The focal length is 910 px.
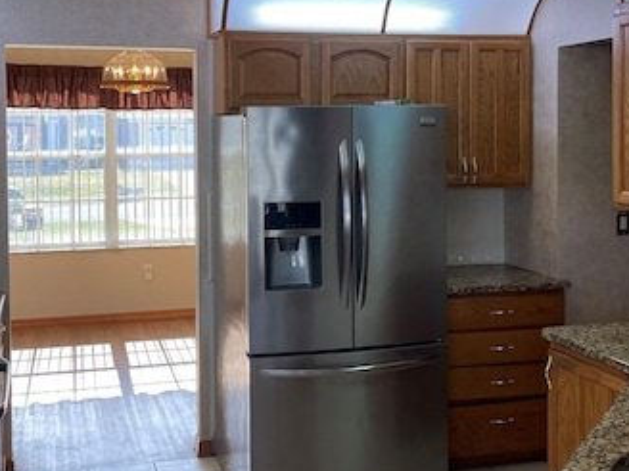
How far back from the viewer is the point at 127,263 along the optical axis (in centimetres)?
823

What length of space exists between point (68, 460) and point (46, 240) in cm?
365

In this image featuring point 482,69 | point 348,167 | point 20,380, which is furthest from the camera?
point 20,380

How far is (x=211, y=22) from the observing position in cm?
461

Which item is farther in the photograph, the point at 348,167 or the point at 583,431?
the point at 348,167

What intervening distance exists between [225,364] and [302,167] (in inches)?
46.5

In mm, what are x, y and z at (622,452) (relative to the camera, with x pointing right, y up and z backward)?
(728, -512, -2222)

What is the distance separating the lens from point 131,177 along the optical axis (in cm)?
831

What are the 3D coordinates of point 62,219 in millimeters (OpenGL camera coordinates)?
(-2253, 150, -8138)

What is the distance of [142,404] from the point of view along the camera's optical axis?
19.1ft

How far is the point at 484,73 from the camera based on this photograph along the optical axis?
4.85 metres

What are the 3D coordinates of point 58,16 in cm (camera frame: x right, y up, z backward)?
(-128, 109, -445)

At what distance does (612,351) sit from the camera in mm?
3196

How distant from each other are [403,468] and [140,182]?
477cm

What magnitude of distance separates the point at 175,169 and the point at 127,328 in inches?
60.2

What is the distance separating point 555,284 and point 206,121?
1976 millimetres

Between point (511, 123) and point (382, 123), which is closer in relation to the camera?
point (382, 123)

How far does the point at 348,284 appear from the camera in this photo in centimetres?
415

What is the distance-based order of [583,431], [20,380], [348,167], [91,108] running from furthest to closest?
[91,108]
[20,380]
[348,167]
[583,431]

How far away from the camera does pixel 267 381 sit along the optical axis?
162 inches

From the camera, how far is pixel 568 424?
3.49 metres

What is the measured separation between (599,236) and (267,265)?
1.84 metres

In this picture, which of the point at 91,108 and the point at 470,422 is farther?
the point at 91,108
